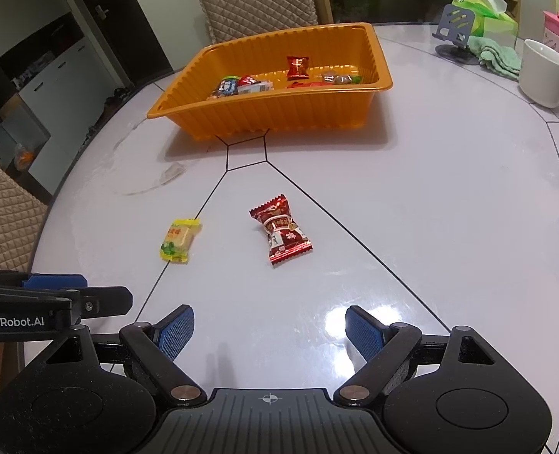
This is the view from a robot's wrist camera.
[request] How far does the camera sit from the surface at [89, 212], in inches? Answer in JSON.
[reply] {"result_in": 13.4}
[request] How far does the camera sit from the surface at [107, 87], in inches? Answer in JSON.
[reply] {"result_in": 92.6}
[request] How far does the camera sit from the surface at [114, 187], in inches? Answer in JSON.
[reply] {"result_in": 13.9}
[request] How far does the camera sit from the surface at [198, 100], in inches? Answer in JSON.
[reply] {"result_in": 14.9}
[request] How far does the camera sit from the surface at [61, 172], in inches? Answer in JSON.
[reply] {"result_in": 69.4}
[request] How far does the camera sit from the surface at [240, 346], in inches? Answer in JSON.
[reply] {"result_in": 7.8}
